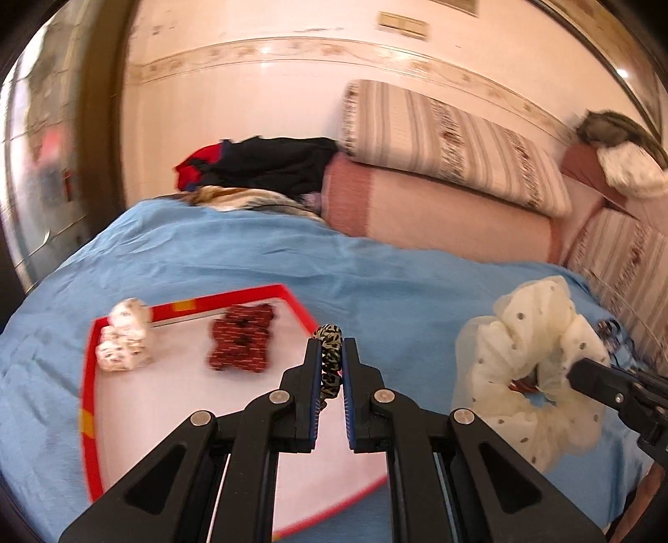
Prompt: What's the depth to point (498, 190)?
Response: 52.7 centimetres

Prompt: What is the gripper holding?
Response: A dark and tan patterned scrunchie

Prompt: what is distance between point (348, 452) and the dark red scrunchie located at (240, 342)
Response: 14.6 centimetres

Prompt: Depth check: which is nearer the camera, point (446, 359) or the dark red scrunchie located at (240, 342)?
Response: The dark red scrunchie located at (240, 342)

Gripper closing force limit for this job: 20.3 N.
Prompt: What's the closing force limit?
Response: The closing force limit is 20.3 N.

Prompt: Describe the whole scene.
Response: A black two-jawed gripper reaches over a bed with a blue sheet, where a white board with a red and yellow border lies with scrunchies on it. Another gripper arm at the right is near a large cream scrunchie with dark dots. Striped and pink pillows and a pile of dark and red clothes sit at the back against a tiled wall.

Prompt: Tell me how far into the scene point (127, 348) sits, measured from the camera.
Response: 18.1 centimetres

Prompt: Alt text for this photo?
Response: A robot gripper holds a patterned scrunchie above a white board with a red border on a blue bed.

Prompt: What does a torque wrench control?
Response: How tightly a fastener is turned

